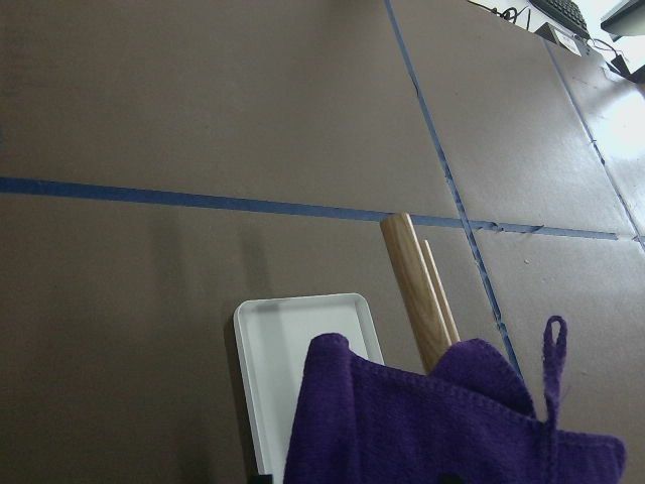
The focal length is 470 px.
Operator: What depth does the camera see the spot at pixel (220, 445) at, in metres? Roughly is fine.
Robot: 0.27 metres
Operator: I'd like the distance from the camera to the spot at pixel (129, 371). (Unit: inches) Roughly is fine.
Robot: 10 inches
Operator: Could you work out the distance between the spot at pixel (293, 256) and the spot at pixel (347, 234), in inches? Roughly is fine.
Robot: 2 inches
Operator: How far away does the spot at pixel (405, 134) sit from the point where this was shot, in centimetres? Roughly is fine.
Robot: 49 centimetres
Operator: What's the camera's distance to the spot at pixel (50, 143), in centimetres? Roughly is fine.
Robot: 29 centimetres
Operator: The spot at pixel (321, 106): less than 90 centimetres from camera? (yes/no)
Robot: Yes
